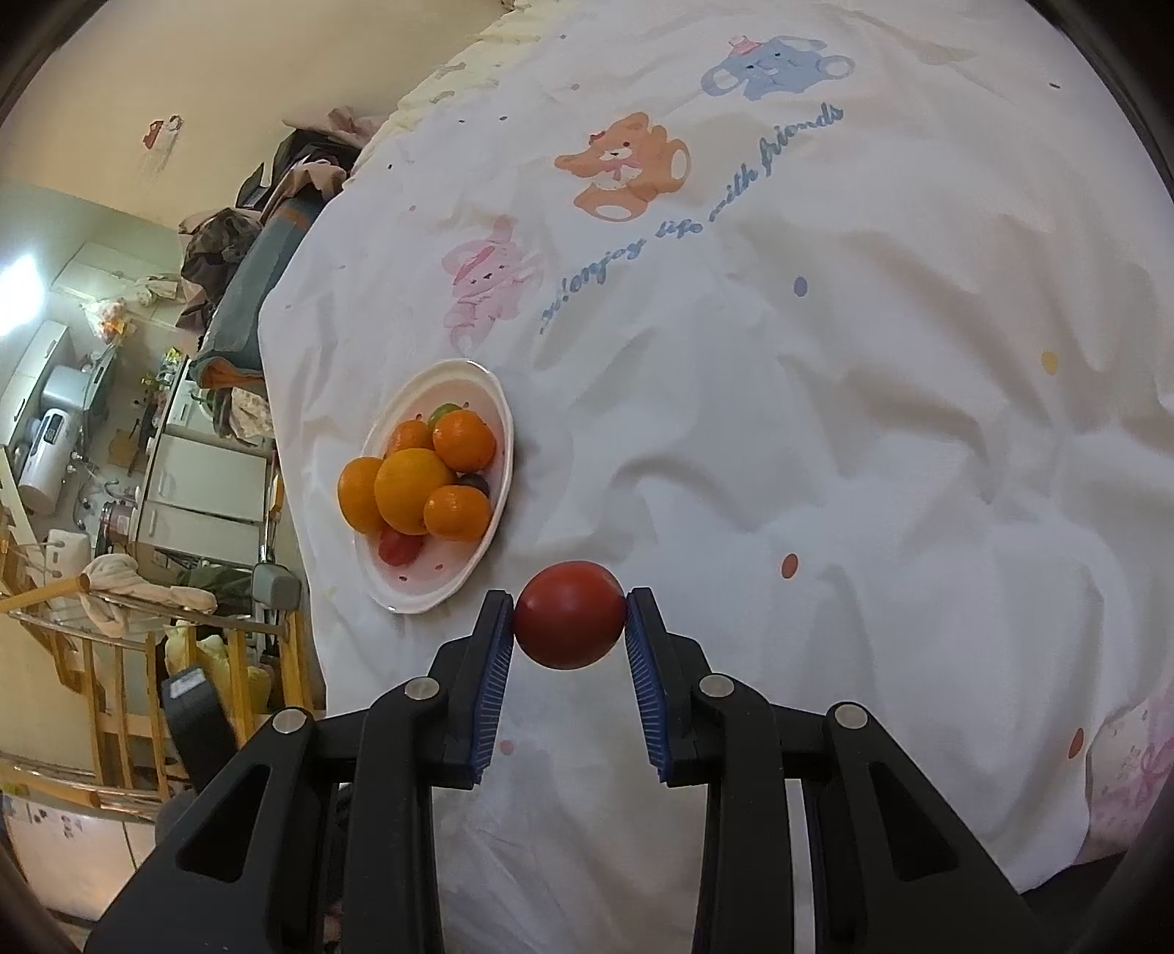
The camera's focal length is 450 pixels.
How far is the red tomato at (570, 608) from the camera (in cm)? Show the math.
Actual span ≈ 3.1 cm
Opposite edges: (570, 561), (570, 670)
Span in the image = 670 - 561 = 109 px
Depth = focal length × actual span / span in the image = 450 × 3.1 / 109 = 12.8 cm
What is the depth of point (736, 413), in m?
0.199
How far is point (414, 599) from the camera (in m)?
0.303
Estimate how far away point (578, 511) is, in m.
0.247
